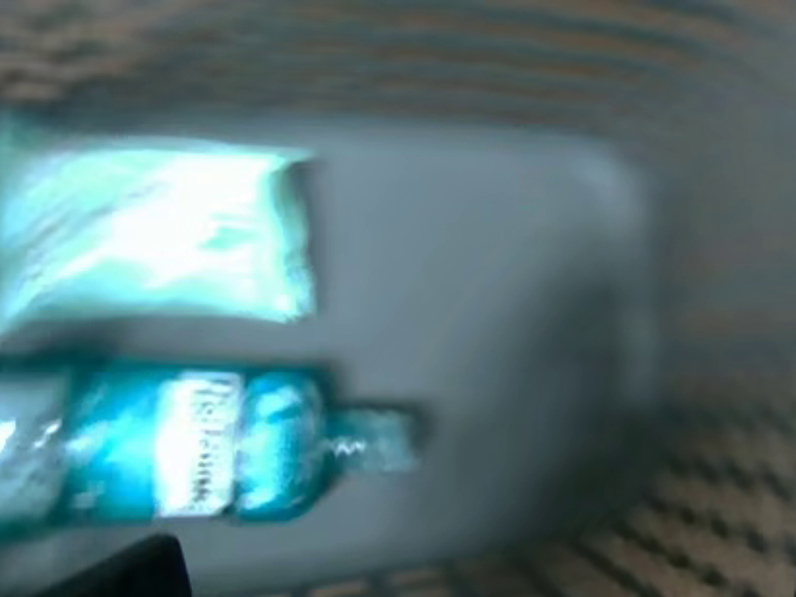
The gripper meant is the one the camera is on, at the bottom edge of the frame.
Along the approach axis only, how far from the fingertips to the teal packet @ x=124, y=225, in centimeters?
20.8
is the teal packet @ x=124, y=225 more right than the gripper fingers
no
